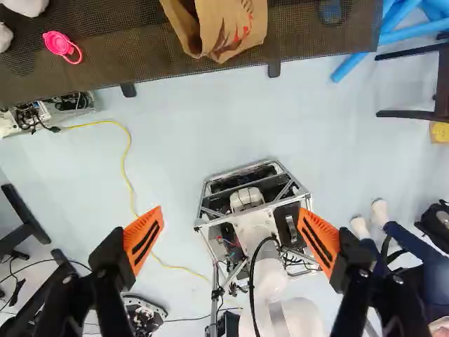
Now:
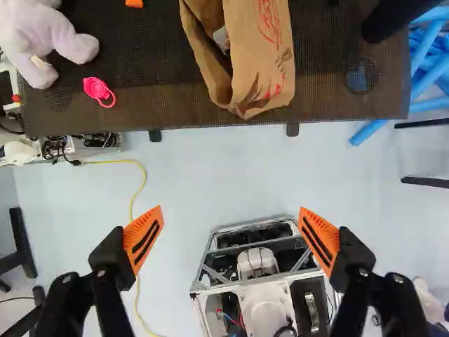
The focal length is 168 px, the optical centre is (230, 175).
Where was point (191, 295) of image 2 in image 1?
[195, 228]
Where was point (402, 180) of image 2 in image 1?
[377, 114]
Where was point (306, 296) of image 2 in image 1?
[287, 218]
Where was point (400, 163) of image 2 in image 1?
[377, 97]
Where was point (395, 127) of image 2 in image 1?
[375, 59]
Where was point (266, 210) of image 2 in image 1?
[252, 156]
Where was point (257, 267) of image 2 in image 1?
[247, 202]
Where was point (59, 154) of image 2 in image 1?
[35, 122]
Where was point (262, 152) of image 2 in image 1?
[244, 98]
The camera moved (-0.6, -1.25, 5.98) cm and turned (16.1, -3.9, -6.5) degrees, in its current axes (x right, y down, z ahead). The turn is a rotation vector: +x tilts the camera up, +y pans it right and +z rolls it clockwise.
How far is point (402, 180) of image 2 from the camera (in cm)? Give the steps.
Same point in image 1: (377, 114)
Lens distortion: small
With the camera's turn undone = (377, 114) rotated by (-16.1, 3.9, 6.5) degrees = (394, 179)
Disparity in x = 394 − 402 = -8 px, too small to triangulate
Depth ≈ 107.6 cm
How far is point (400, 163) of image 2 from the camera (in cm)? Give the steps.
Same point in image 1: (377, 97)
Lens distortion: small
With the camera's turn undone = (377, 97) rotated by (-16.1, 3.9, 6.5) degrees = (392, 163)
Disparity in x = 392 − 400 = -8 px, too small to triangulate
Depth ≈ 108.9 cm
